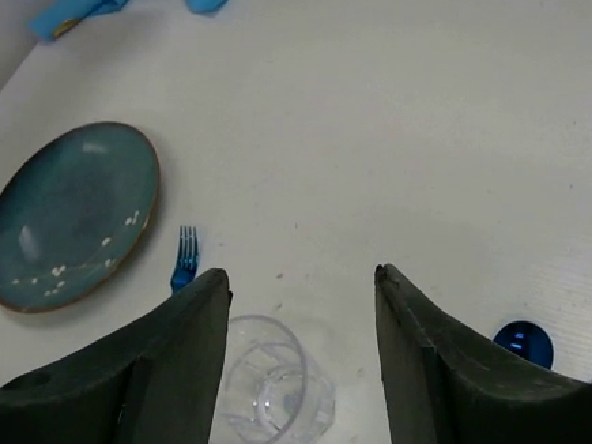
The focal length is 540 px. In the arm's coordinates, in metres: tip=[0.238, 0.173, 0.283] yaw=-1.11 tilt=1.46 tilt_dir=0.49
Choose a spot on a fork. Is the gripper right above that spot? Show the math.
Fork: pixel (188, 243)
Spot straight below the gripper: (444, 437)
Offset right in the picture ~ -0.208 m
Offset up in the picture ~ 0.181 m
Picture right, in the arm's axes = (cos(yaw), sin(yaw)) = (cos(-1.11), sin(-1.11)) = (0.445, -0.896)
Picture up, in the arm's axes = (-sin(yaw), cos(yaw)) = (0.896, 0.445)
Move = offset right * picture right + offset up * picture up = -0.208 * (0.445, -0.896) + 0.181 * (0.896, 0.445) = (0.070, 0.267) m
Target = tip + move = (0.238, 0.173) + (0.070, 0.267) = (0.308, 0.440) m
Distance to move = sqrt(0.070**2 + 0.267**2) = 0.276 m
Lined up (within 0.02 m)? 0.276 >= 0.02, so no
